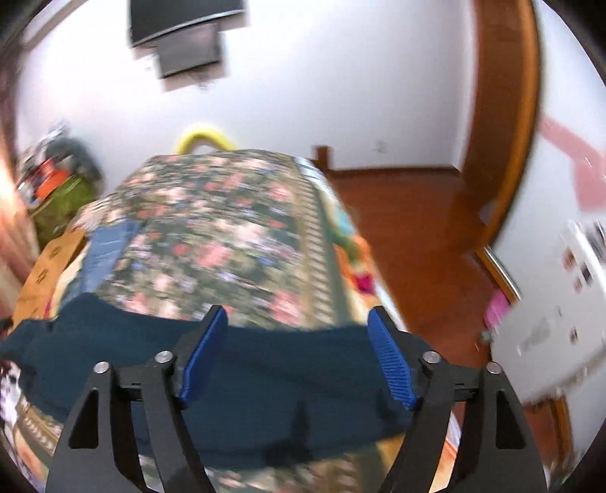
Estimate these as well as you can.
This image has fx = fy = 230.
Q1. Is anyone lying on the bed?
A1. No, nobody is.

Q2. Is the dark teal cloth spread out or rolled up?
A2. Spread out

Q3. Give the depth of the white wall at (303,94) relative to the camera. Use cm. A rough figure will do. Reply in plain English.
A3. Approximately 125 cm.

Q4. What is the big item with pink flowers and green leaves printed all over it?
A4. It is a floral blanket or bed cover.

